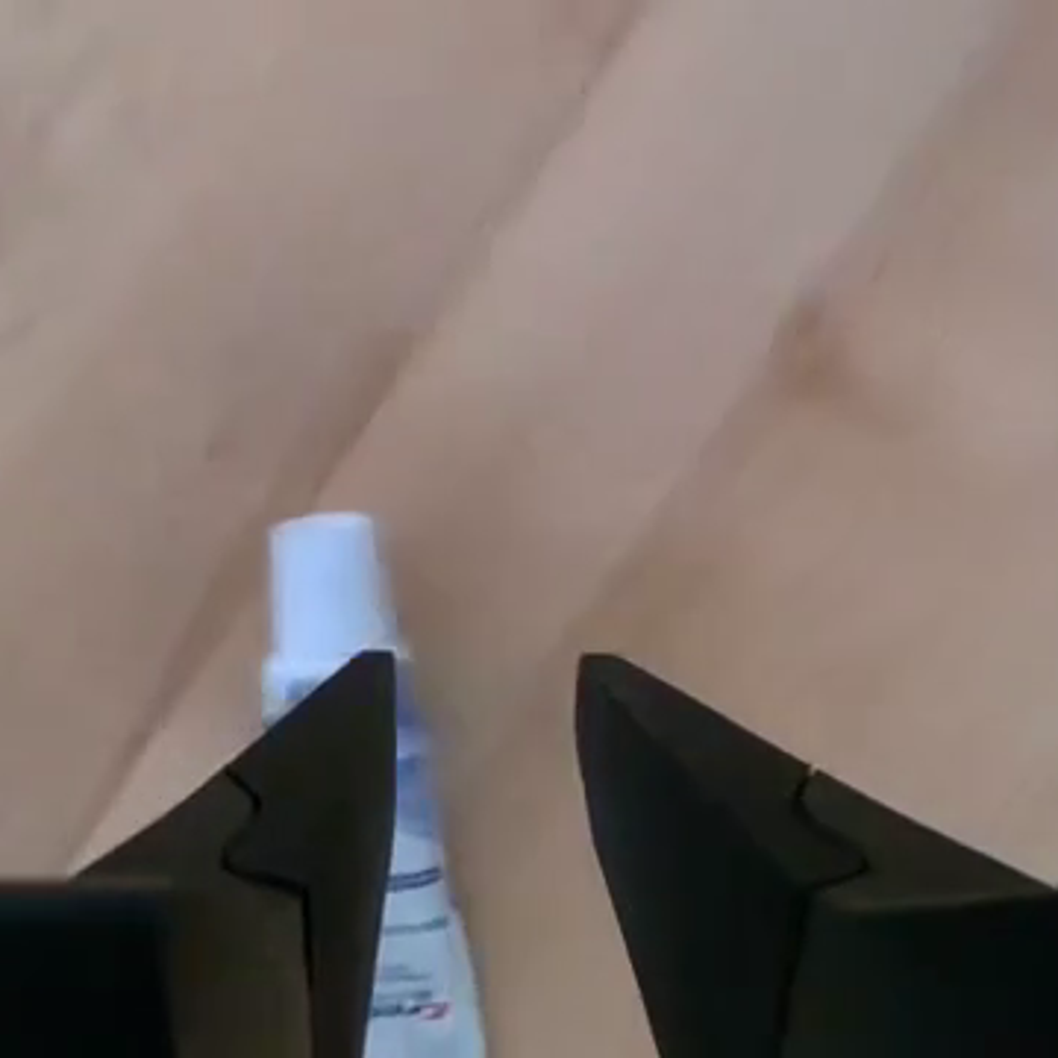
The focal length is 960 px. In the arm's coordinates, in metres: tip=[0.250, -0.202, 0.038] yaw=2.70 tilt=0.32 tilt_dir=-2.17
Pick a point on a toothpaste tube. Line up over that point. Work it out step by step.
Toothpaste tube: at (333, 621)
Going straight down, the gripper lands at: (453, 645)
Error right in the picture ≈ -0.019 m
Error up in the picture ≈ 0.005 m
Picture right, in the arm's axes = (cos(yaw), sin(yaw)) = (cos(2.70), sin(2.70)) = (-0.904, 0.427)
Picture up, in the arm's axes = (-sin(yaw), cos(yaw)) = (-0.427, -0.904)
Move = error right × picture right + error up × picture up = -0.019 × (-0.904, 0.427) + 0.005 × (-0.427, -0.904) = (0.015, -0.013) m
Target = tip + move = (0.250, -0.202) + (0.015, -0.013) = (0.265, -0.215) m
Length of the move = √(0.015² + (-0.013)²) = 0.01985 m
Lined up before moving (within 0.02 m)? 0.01985 < 0.02, so yes
